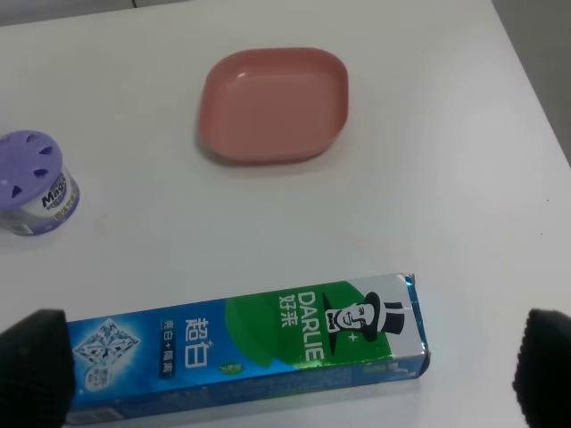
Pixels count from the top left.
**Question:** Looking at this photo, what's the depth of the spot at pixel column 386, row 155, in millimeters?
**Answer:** I'd say 474 mm.

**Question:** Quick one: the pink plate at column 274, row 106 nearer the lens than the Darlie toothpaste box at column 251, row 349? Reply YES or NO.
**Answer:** NO

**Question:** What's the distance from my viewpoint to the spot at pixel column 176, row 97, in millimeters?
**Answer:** It's 546 mm away.

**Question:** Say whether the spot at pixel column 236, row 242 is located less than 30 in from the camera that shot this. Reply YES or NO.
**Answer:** YES

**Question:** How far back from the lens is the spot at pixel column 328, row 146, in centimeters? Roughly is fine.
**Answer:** About 48 cm.

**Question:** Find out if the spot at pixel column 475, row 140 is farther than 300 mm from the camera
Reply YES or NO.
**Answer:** YES

